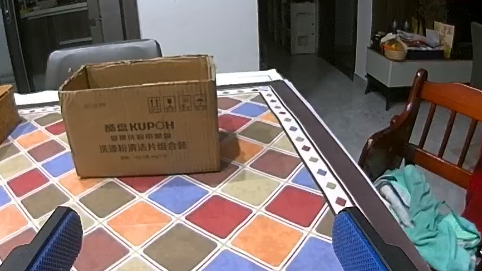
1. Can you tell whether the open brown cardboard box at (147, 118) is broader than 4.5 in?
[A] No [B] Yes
B
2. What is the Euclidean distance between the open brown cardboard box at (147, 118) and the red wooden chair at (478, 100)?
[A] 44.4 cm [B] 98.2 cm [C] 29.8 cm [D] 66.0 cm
D
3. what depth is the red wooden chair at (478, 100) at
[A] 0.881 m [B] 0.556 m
B
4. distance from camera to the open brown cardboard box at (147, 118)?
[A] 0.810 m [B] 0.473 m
B
